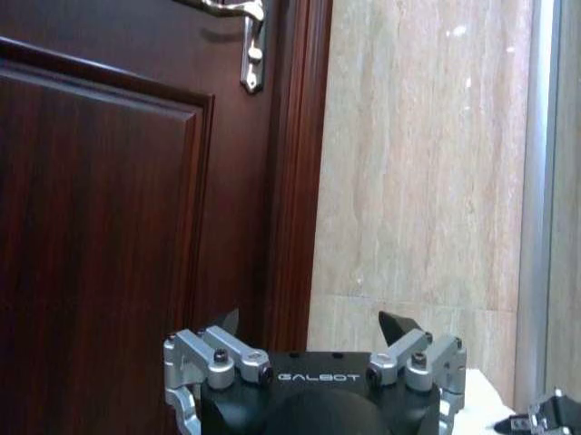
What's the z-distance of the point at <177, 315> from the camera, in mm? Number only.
543
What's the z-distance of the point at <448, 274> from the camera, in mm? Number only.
593
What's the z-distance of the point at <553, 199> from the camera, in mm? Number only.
630
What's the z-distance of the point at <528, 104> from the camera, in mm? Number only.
670
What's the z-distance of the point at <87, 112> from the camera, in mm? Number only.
503
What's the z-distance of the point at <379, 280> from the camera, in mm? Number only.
548
